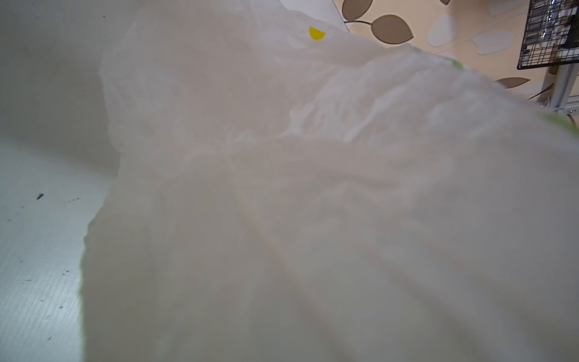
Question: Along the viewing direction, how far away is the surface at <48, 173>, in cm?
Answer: 17.8 cm

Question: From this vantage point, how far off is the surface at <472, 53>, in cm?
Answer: 54.5 cm

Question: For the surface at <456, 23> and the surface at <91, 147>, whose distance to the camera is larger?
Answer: the surface at <456, 23>

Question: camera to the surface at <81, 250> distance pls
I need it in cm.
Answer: 19.2 cm

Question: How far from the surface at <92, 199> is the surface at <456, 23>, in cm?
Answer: 76.8 cm

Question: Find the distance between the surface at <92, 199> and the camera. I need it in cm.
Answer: 19.7 cm

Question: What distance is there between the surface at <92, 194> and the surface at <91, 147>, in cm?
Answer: 4.3 cm

